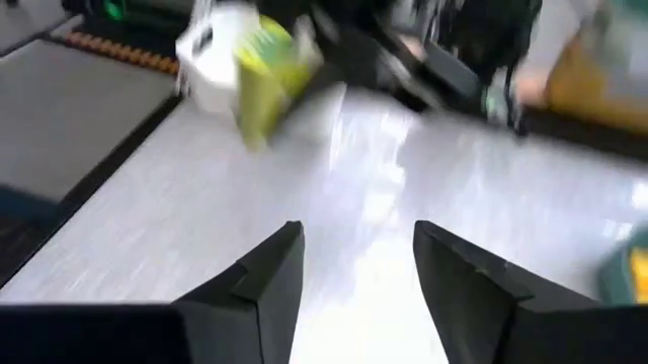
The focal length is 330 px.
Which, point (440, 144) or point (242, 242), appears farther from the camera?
point (440, 144)

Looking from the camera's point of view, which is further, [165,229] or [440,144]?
[440,144]

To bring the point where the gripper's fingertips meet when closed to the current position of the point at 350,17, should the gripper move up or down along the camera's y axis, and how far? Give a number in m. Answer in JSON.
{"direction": "up", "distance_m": 0.110}

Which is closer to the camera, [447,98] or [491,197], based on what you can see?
[447,98]

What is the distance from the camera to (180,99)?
43.1 cm

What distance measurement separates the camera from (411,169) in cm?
39.8

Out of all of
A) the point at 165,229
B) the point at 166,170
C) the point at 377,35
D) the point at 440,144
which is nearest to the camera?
the point at 377,35

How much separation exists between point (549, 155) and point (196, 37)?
0.486 meters

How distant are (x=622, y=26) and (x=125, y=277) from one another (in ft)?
2.092

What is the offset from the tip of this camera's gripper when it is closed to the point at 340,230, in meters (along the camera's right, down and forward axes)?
(0.006, 0.029, 0.222)

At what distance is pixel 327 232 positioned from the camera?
1.078 feet

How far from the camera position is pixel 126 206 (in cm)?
31.8

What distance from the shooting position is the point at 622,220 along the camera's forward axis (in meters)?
0.385

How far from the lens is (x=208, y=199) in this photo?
33.5 cm

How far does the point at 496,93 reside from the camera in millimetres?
491

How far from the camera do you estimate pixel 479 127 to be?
46.9 cm

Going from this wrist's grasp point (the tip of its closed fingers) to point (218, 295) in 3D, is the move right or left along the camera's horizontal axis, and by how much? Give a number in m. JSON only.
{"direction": "left", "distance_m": 0.030}

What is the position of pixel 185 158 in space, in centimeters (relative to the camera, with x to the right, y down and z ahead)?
(-15.6, -2.8, 36.7)

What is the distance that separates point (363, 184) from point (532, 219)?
195mm

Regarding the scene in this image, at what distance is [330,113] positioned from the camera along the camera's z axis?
387mm

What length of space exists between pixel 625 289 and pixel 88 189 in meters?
0.513

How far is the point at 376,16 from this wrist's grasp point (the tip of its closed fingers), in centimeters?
13.9

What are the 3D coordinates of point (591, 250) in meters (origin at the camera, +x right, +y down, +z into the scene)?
(0.290, 0.073, 0.352)

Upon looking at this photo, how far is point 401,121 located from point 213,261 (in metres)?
0.305

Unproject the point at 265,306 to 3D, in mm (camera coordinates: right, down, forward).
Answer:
(-12, 25, 66)

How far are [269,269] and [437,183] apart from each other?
0.350 m

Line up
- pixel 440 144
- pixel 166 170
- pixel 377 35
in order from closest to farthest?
pixel 377 35, pixel 166 170, pixel 440 144
